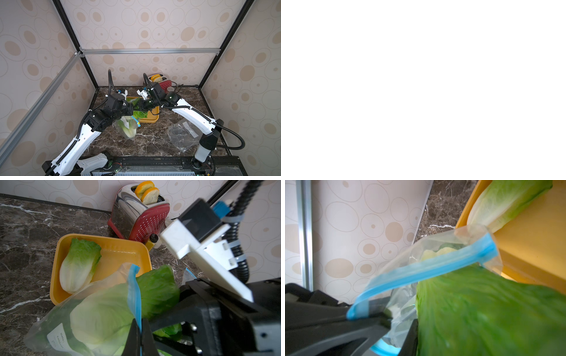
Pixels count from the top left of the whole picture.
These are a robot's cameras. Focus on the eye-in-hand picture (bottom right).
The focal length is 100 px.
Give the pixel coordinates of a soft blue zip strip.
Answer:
(429, 269)

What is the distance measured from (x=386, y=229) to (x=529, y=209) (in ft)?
1.780

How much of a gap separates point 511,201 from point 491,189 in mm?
51

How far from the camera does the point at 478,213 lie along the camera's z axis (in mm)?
254

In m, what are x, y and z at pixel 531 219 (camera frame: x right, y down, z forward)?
(0.263, -0.109, 0.243)

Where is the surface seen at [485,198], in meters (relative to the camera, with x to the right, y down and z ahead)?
(0.148, -0.156, 0.239)

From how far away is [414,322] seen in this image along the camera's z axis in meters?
0.084

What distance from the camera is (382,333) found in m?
0.072

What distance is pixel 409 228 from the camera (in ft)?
1.971

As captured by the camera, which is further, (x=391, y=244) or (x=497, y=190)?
(x=391, y=244)

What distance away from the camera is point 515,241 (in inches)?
10.35

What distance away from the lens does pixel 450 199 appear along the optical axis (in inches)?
16.11

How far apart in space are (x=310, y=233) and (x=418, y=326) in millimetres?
501

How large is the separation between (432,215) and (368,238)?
0.331m

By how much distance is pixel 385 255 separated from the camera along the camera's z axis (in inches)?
23.02

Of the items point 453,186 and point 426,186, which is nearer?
point 453,186

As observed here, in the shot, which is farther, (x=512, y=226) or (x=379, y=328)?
(x=512, y=226)

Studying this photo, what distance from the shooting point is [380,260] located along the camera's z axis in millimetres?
580
